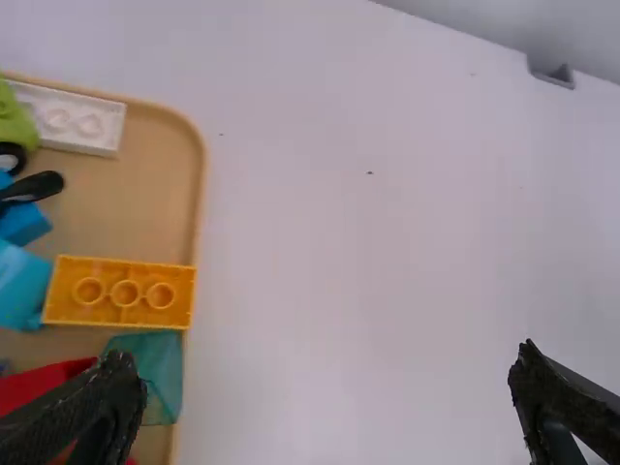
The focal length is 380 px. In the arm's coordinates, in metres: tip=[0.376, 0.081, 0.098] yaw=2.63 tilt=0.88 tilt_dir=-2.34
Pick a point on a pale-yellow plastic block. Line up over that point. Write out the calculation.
Pale-yellow plastic block: pixel (93, 291)
Where the gripper would land: (249, 382)
Gap right in the image ≈ -0.081 m
Gap up in the image ≈ 0.040 m
Image right, in the arm's axes = (cos(yaw), sin(yaw)) = (cos(2.63), sin(2.63)) = (-0.872, 0.490)
Image up, in the arm's axes = (-sin(yaw), cos(yaw)) = (-0.490, -0.872)
Move = gap right × image right + gap up × image up = -0.081 × (-0.872, 0.490) + 0.040 × (-0.490, -0.872) = (0.051, -0.075) m
New position = tip + move = (0.376, 0.081) + (0.051, -0.075) = (0.427, 0.006) m
Distance to move = √(0.051² + (-0.075)²) = 0.091 m
Lined up before moving (within 0.02 m)? 0.091 ≥ 0.02, so no
